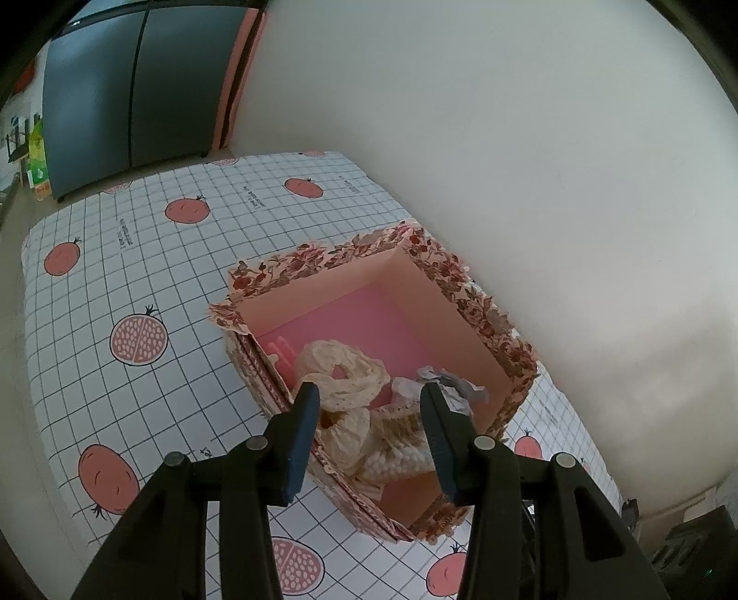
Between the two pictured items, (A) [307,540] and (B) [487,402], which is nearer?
(A) [307,540]

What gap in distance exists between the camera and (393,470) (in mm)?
185

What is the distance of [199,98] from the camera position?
2.546 ft

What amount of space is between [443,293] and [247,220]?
0.293 meters

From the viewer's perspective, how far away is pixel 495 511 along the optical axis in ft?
0.162

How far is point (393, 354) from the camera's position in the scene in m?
0.342

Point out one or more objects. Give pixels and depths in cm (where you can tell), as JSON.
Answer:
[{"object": "dark fridge", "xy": [129, 93]}, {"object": "floral-edged pink box", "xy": [323, 259], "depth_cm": 25.3}, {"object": "cream lace cloth", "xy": [342, 369]}]

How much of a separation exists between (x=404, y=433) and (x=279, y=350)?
14.0cm

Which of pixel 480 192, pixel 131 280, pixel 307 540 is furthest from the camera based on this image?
pixel 480 192

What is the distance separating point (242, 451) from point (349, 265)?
9.92 inches

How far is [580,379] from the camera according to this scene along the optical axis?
47.6 centimetres

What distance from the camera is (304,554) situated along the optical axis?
18.2 cm

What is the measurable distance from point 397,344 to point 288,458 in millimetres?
288

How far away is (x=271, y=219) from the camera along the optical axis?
0.395 meters

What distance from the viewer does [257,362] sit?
18.4 centimetres

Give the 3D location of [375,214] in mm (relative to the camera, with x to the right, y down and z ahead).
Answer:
(15, -191, 510)

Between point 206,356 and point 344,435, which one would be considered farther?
point 206,356

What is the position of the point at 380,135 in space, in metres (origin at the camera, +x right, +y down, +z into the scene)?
(0.032, -0.443, 0.596)
